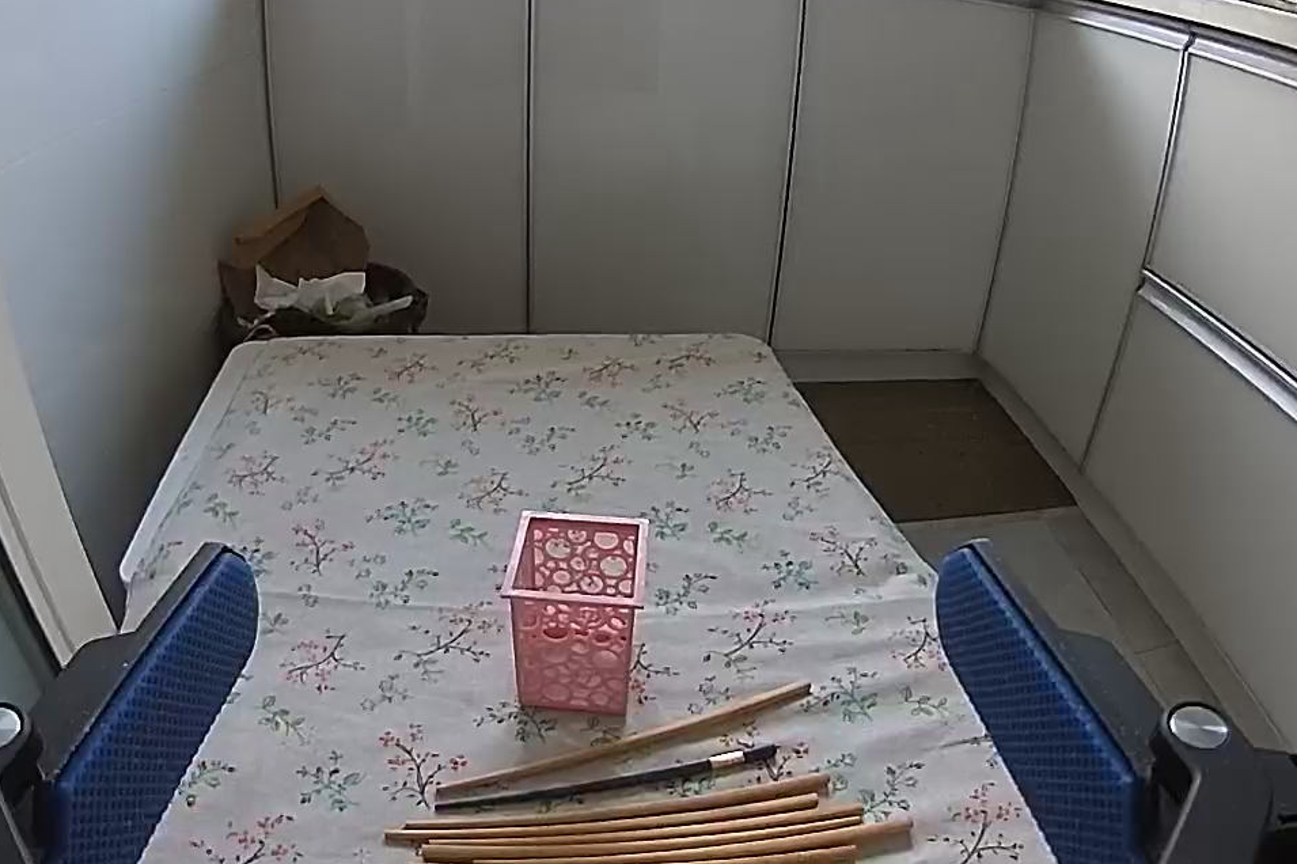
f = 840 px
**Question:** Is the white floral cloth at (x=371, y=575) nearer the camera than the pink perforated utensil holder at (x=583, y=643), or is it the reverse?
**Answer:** pink perforated utensil holder

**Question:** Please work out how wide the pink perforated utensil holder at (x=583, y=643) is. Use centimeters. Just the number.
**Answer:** 6.4

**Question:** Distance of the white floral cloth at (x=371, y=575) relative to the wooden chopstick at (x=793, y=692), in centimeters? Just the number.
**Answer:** 28.3

